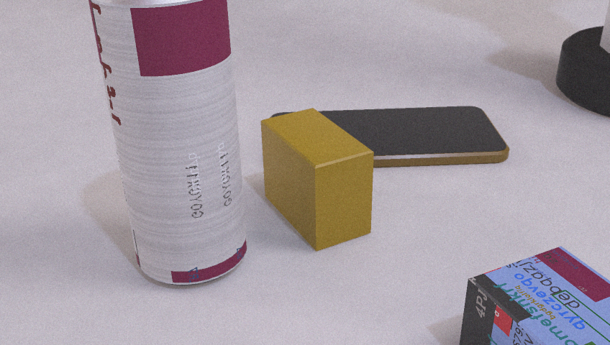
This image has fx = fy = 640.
camera distance: the block seen at (x=318, y=177) less than the surface at (x=151, y=137)? nope
Has the surface at (x=526, y=187) got more than 100 millimetres of space between it and the camera? yep
Say which is more distant from the camera: the surface at (x=98, y=100) or the surface at (x=252, y=190). the surface at (x=98, y=100)
For this image, is the camera closer to the surface at (x=410, y=160) or not, when compared with the surface at (x=297, y=121)? nope
the depth at the surface at (x=599, y=177)? Give it in millimeters. 371 millimetres
How far do you reckon the block seen at (x=318, y=177) is from the surface at (x=526, y=187)? Give it in millimeters. 138 millimetres
